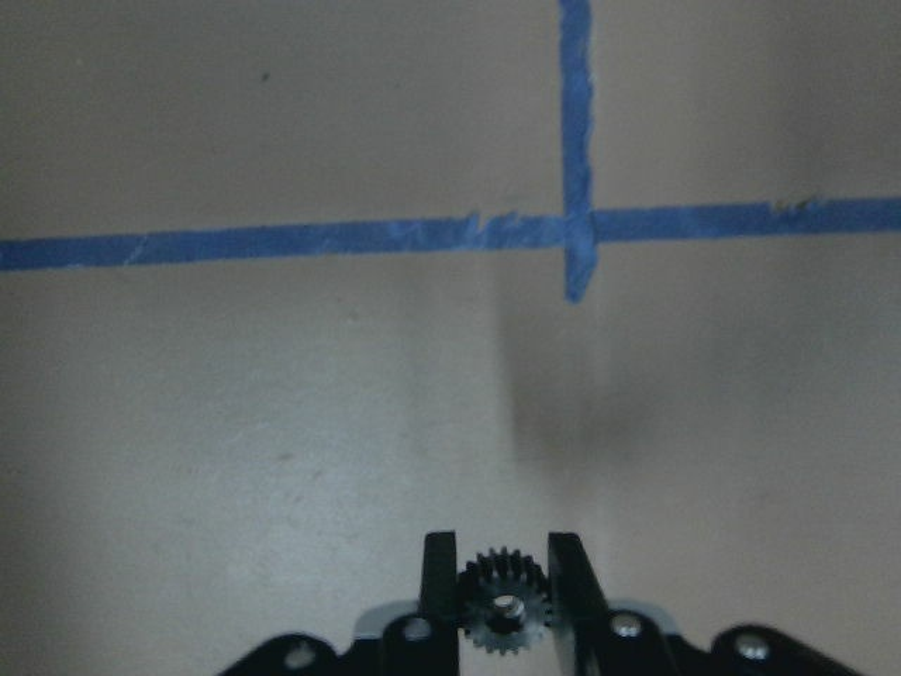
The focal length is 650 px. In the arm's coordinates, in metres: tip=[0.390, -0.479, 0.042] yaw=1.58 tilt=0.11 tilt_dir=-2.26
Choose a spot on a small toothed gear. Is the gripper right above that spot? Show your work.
Small toothed gear: pixel (504, 604)
Going straight down, the gripper lands at: (504, 514)
Gap right in the image: about 0.001 m
Gap up in the image: about 0.000 m
Image right, in the arm's axes = (cos(yaw), sin(yaw)) = (cos(1.58), sin(1.58)) = (-0.009, 1.000)
Image up, in the arm's axes = (-sin(yaw), cos(yaw)) = (-1.000, -0.009)
Move = gap right * image right + gap up * image up = 0.001 * (-0.009, 1.000) + 0.000 * (-1.000, -0.009) = (0.000, 0.001) m
Target = tip + move = (0.390, -0.479) + (0.000, 0.001) = (0.390, -0.478) m
Distance to move = sqrt(0.000^2 + 0.001^2) = 0.001 m
Lined up (within 0.02 m)? 0.001 < 0.02, so yes
